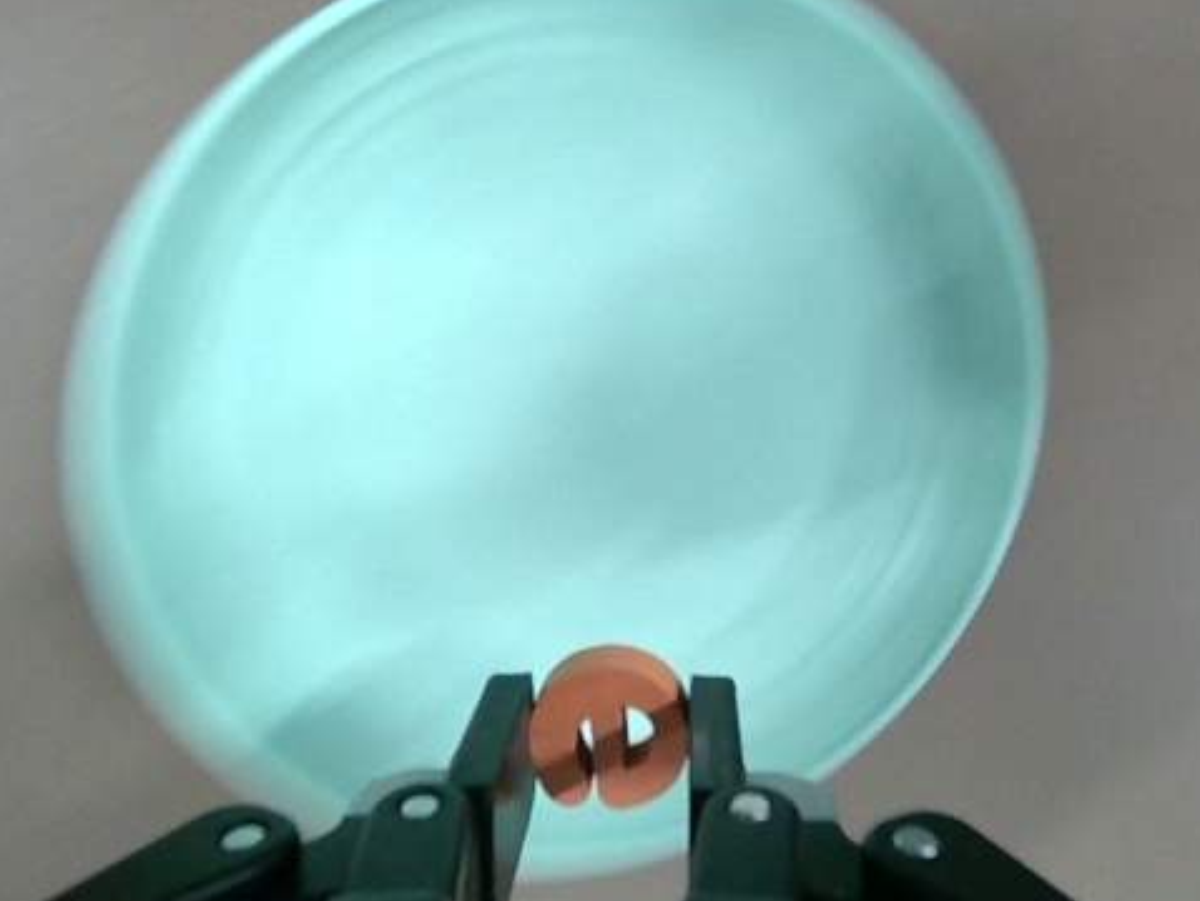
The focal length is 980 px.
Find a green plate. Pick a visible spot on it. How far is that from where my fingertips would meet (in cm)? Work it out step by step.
Where the fingertips would meet: at (614, 736), depth ≈ 16.4 cm
Green plate: at (576, 302), depth ≈ 21.0 cm
Ahead = object depth - fingertip depth = 21.0 - 16.4 = 4.6 cm
Right of the fingertips ≈ -1.1 cm
Down from the fingertips ≈ -7.7 cm
Straight-line distance = √(ahead² + right² + down²) = √(4.6² + (-1.1)² + (-7.7)²) = 9.0 cm
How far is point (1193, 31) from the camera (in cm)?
24.3
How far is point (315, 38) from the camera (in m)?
0.17
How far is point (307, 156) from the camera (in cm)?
18.3
